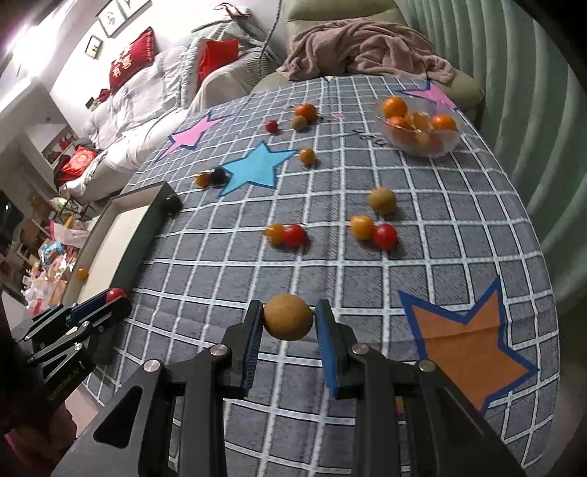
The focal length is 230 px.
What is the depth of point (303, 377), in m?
0.148
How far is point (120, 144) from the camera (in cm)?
126.6
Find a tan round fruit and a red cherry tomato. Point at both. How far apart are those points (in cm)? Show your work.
Tan round fruit: pixel (288, 315), depth ≈ 10.5 cm
Red cherry tomato: pixel (384, 236), depth ≈ 17.7 cm
Offset across the image ≈ 9.1 cm
Depth offset = 17.7 − 10.5 = 7.2 cm
Distance = √(offset across the image² + depth offset²) = √(9.1² + 7.2²) = 11.6 cm
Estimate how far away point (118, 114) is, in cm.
144.7
